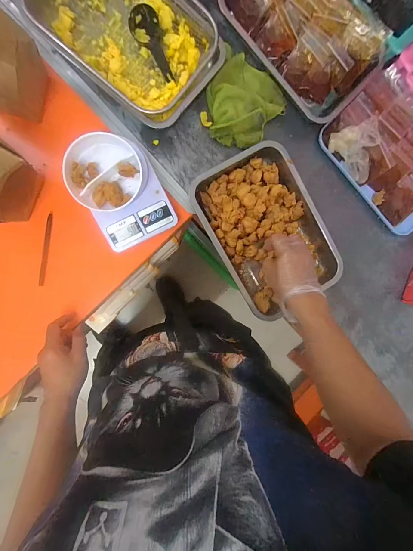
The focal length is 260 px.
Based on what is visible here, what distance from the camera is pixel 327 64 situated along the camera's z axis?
0.519 m

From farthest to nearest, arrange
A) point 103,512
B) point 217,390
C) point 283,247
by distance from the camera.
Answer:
1. point 283,247
2. point 217,390
3. point 103,512

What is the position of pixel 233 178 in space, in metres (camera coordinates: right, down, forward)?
(0.054, -0.191, 0.515)

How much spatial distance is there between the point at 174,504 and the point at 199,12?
2.201ft

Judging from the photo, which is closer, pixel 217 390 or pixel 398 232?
pixel 217 390

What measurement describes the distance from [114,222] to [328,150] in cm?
45.6

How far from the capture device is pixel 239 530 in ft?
0.494

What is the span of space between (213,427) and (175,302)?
1143 mm

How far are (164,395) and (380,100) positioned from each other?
68.4 centimetres

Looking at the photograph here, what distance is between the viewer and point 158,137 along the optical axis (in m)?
0.516

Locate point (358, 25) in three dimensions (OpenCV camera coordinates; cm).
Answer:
(29.3, -48.3, 50.2)

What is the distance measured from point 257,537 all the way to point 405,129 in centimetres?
73.0

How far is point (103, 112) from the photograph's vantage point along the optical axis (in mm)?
494

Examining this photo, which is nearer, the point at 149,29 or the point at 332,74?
the point at 149,29

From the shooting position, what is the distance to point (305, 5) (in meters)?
0.495

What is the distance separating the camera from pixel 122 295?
36.56 inches

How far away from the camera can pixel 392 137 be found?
1.800 ft

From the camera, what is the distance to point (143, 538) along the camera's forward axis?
0.160 metres

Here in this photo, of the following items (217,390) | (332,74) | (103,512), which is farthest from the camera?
(332,74)

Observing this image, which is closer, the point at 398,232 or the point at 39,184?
the point at 39,184

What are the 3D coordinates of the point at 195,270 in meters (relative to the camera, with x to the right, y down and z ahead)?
(-0.053, -0.023, 1.315)

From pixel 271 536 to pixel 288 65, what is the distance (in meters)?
0.686

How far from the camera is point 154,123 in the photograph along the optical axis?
1.562ft
